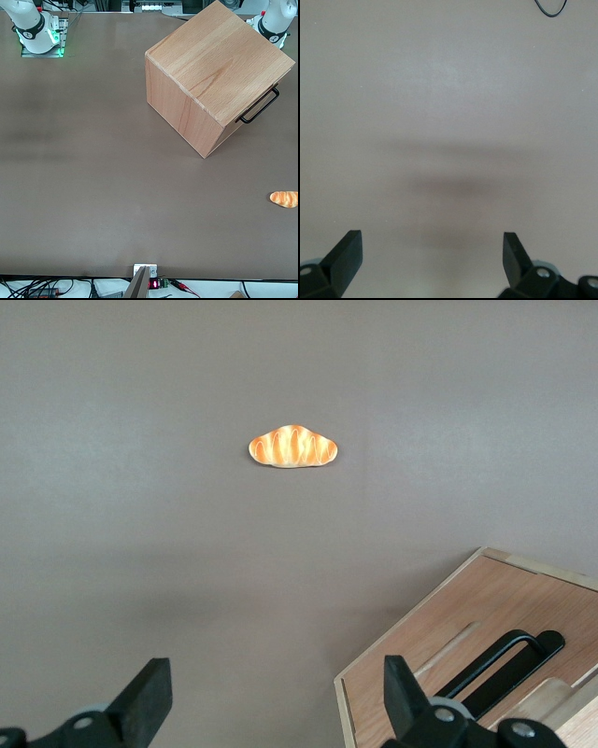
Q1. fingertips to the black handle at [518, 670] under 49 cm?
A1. Yes.

